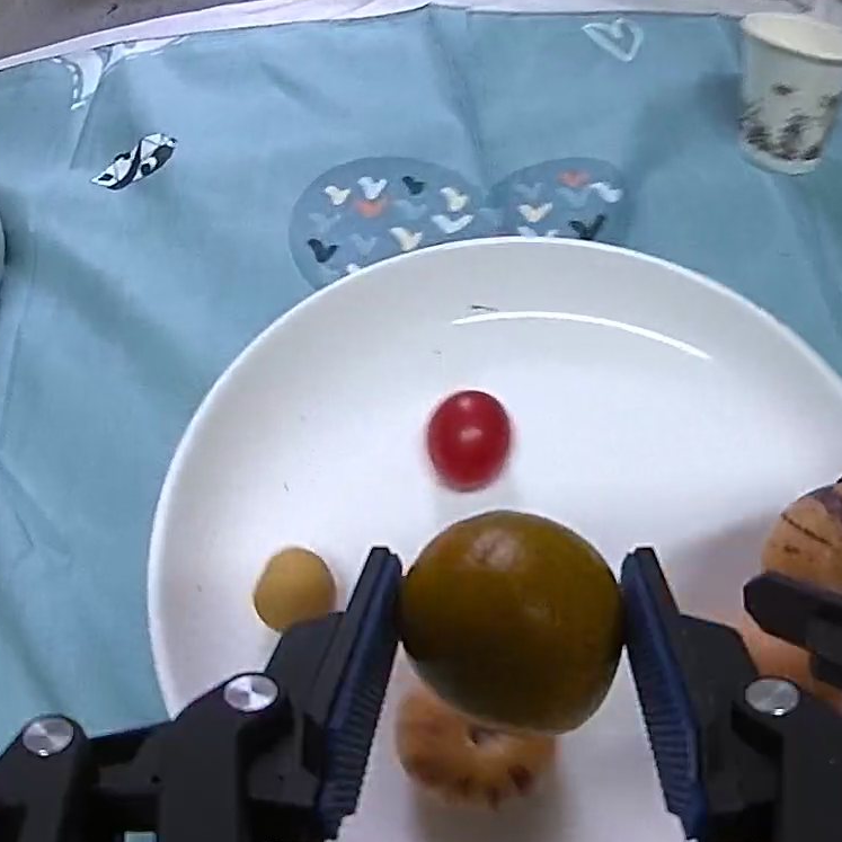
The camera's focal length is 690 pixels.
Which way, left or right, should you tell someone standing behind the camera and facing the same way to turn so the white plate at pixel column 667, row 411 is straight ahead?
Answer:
Right
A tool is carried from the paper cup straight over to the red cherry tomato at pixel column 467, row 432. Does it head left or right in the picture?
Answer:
Left
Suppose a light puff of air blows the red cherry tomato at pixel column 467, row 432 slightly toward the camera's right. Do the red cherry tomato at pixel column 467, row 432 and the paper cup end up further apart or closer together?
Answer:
Closer together
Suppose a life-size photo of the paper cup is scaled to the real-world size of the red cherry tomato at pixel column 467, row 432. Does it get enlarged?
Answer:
No
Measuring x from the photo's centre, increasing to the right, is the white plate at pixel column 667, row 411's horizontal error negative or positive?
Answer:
Positive
